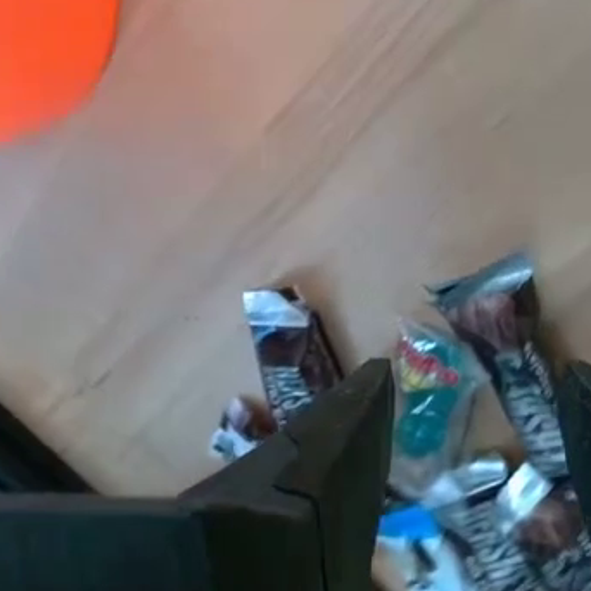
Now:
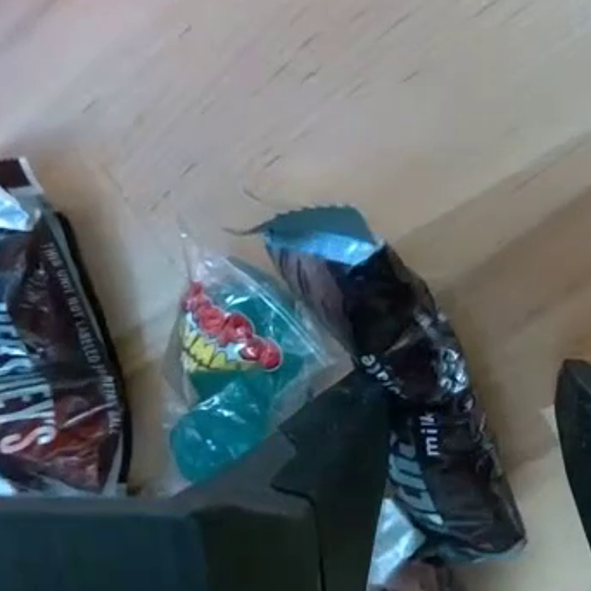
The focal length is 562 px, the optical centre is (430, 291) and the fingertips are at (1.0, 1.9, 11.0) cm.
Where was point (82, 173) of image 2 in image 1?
[324, 283]
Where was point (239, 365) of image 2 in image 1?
[435, 385]
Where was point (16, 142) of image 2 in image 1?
[288, 272]
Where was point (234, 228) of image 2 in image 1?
[418, 306]
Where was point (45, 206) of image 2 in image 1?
[307, 309]
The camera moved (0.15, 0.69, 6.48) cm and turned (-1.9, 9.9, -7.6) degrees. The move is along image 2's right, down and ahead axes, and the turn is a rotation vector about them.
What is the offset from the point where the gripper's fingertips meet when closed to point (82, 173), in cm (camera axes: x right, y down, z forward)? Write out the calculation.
Same point in image 1: (324, 283)
Lens distortion: small
Corrected for the turn = (324, 283) rotated by (1.9, -9.9, 7.6) degrees = (222, 242)
Shift in x = 222 − 82 = 140 px
Pixels from centre = 222 − 430 = -208 px
Depth = (focal length × move right − pixels from centre × move ahead) ÷ shift = (562 × 0.15 − (-208) × 6.48) ÷ 140 = (84.3 − (-1347.84)) ÷ 140 = 1432.14 ÷ 140 = 10.2 cm
Right of the camera = (x − centre x) × depth ÷ focal length = (82 − 430) × 10.2 ÷ 562 = -6.3 cm
Down from the camera = (y − centre y) × depth ÷ focal length = (173 − 291) × 10.2 ÷ 562 = -2.1 cm
Offset = (right, down, depth) − fingertips = (-6.3, -2.1, 10.2) − (1.0, 1.9, 11.0) = (-7.3, -4.0, -0.8) cm
Would closing now pinch that exact spot? no
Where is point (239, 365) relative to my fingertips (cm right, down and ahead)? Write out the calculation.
Same point in image 1: (435, 385)
Lens distortion: small
Corrected for the turn = (435, 385) rotated by (1.9, -9.9, 7.6) degrees = (326, 361)
Shift in x = 326 − 239 = 87 px
Pixels from centre = 326 − 430 = -104 px
Depth = (focal length × move right − pixels from centre × move ahead) ÷ shift = (562 × 0.15 − (-104) × 6.48) ÷ 87 = (84.3 − (-673.92)) ÷ 87 = 758.22 ÷ 87 = 8.7 cm
Right of the camera = (x − centre x) × depth ÷ focal length = (239 − 430) × 8.7 ÷ 562 = -3.0 cm
Down from the camera = (y − centre y) × depth ÷ focal length = (365 − 291) × 8.7 ÷ 562 = 1.1 cm
Offset = (right, down, depth) − fingertips = (-3.0, 1.1, 8.7) − (1.0, 1.9, 11.0) = (-4.0, -0.8, -2.3) cm
Would closing now pinch that exact spot? maybe
